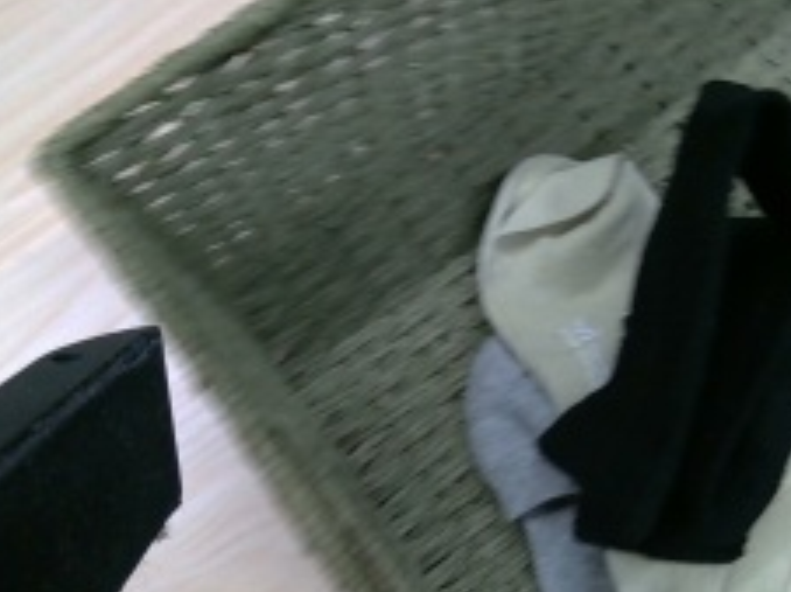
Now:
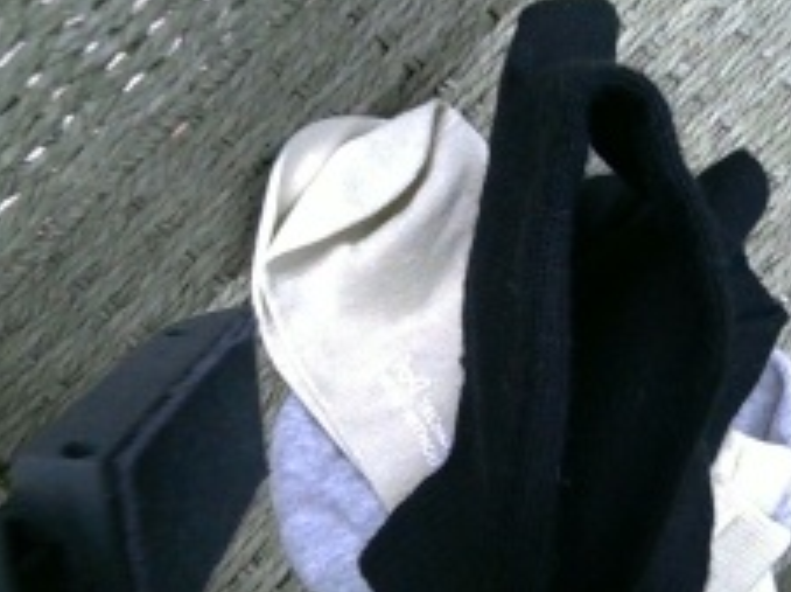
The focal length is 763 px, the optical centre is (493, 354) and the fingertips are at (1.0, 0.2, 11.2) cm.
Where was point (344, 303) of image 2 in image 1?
[541, 277]
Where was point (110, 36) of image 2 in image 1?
[429, 79]
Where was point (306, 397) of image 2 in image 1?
[507, 335]
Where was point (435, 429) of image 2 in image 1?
[598, 364]
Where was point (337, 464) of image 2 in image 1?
[523, 381]
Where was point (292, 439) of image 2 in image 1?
[492, 362]
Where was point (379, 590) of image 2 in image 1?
[554, 454]
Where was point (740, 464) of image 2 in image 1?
out of view
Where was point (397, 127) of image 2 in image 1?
[590, 167]
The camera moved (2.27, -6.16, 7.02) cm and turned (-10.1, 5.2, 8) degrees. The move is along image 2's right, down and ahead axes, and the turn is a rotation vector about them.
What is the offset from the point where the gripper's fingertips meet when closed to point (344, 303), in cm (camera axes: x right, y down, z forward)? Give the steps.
In image 1: (541, 277)
Lens distortion: small
Corrected for the turn = (541, 277) rotated by (10.1, -5.2, -8) degrees = (451, 136)
Disparity in y = 136 - 303 = -167 px
Pixels from centre = 136 - 354 = -218 px
Depth = (focal length * move down - pixels from centre * move ahead) / disparity = (763 * (-6.16) - (-218) * 7.02) / (-167) = (-4700.08 - (-1530.36)) / (-167) = -3169.72 / (-167) = 19.0 cm
Right of the camera = (x - centre x) * depth / focal length = (344 - 493) * 19.0 / 763 = -3.7 cm
Down from the camera = (y - centre y) * depth / focal length = (303 - 354) * 19.0 / 763 = -1.3 cm
Offset = (right, down, depth) - fingertips = (-3.7, -1.3, 19.0) - (1.0, 0.2, 11.2) = (-4.7, -1.5, 7.8) cm
Between the fingers? no
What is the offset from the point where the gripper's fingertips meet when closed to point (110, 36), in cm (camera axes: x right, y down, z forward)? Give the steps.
In image 1: (429, 79)
Lens distortion: small
Corrected for the turn = (429, 79) rotated by (10.1, -5.2, -8) degrees = (298, -72)
Disparity in x = 298 - 110 = 188 px
Pixels from centre = 298 - 493 = -195 px
Depth = (focal length * move right - pixels from centre * move ahead) / disparity = (763 * 2.27 - (-195) * 7.02) / 188 = (1732.01 - (-1368.9)) / 188 = 3100.91 / 188 = 16.5 cm
Right of the camera = (x - centre x) * depth / focal length = (110 - 493) * 16.5 / 763 = -8.3 cm
Down from the camera = (y - centre y) * depth / focal length = (36 - 354) * 16.5 / 763 = -6.9 cm
Offset = (right, down, depth) - fingertips = (-8.3, -6.9, 16.5) - (1.0, 0.2, 11.2) = (-9.3, -7.1, 5.3) cm
Between the fingers? no
